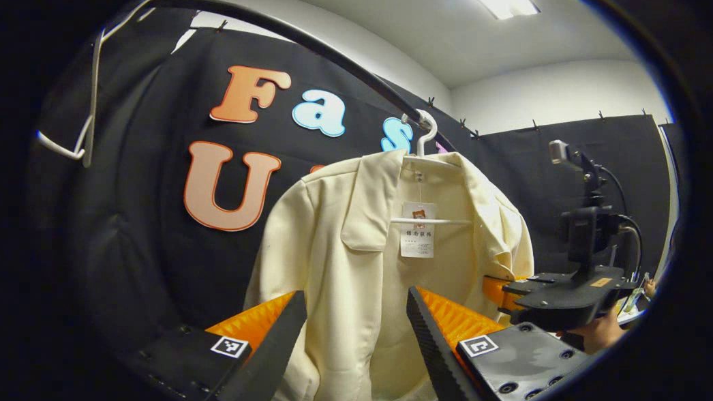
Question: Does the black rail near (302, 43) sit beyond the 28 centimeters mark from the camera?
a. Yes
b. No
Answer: b.

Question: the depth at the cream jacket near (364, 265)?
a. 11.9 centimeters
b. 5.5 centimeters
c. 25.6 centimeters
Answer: c.

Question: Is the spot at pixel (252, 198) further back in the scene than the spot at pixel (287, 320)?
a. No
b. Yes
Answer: b.

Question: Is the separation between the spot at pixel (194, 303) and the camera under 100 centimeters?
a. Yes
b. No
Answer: a.

